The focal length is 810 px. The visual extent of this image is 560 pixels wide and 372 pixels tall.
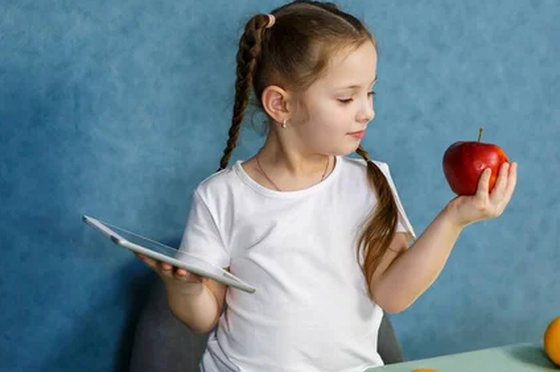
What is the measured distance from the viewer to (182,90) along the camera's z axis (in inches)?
73.1

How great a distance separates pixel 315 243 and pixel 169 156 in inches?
20.7

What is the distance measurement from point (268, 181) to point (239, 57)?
236 mm

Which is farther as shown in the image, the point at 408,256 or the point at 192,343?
the point at 192,343

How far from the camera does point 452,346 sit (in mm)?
2275

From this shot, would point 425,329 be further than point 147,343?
Yes

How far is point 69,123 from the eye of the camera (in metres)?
1.79

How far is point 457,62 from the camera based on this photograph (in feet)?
6.93

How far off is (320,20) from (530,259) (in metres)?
1.20

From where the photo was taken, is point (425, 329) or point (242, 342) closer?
point (242, 342)

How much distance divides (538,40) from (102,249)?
4.21ft

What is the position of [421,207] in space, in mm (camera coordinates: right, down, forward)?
(378, 58, 2136)

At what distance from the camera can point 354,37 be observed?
143 centimetres

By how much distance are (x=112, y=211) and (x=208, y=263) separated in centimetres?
50

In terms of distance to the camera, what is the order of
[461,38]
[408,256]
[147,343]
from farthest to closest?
[461,38] > [147,343] > [408,256]

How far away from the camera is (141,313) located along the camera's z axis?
1759 millimetres

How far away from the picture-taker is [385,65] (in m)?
2.03

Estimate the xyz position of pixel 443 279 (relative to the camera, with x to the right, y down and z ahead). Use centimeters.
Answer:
(45, 26, 221)

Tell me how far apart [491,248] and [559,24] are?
0.65m

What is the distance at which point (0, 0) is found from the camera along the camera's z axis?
1703 millimetres

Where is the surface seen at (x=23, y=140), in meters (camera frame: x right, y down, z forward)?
(-0.55, -0.10, 1.76)

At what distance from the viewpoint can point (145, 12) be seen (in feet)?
5.90

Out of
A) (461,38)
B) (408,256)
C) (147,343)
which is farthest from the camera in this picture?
(461,38)
